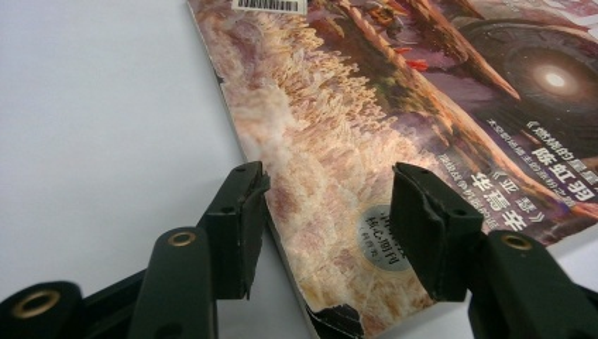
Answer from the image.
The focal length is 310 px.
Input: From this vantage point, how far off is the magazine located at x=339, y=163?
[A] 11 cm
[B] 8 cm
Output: A
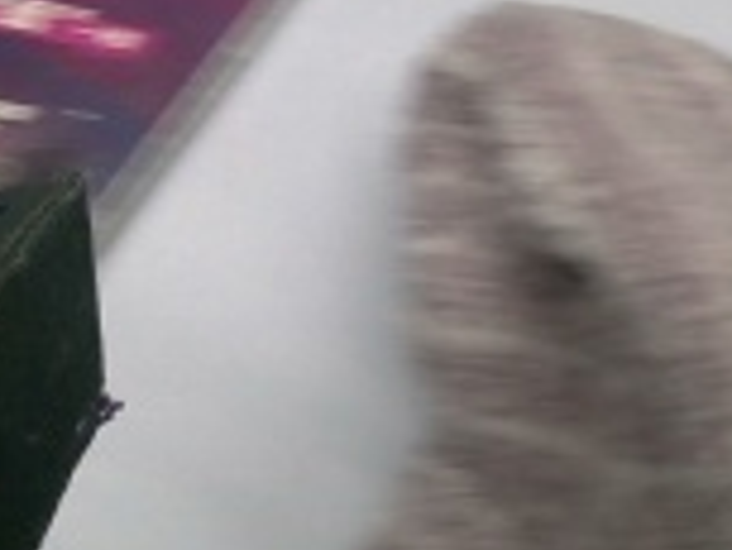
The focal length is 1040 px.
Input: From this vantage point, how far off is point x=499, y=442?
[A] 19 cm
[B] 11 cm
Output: A
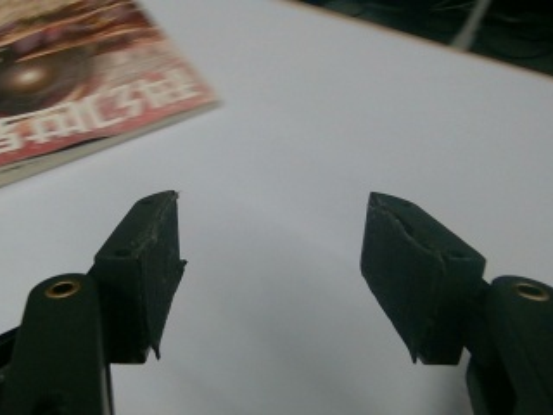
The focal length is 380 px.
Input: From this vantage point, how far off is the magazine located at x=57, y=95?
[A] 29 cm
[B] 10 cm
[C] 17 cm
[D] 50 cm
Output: A
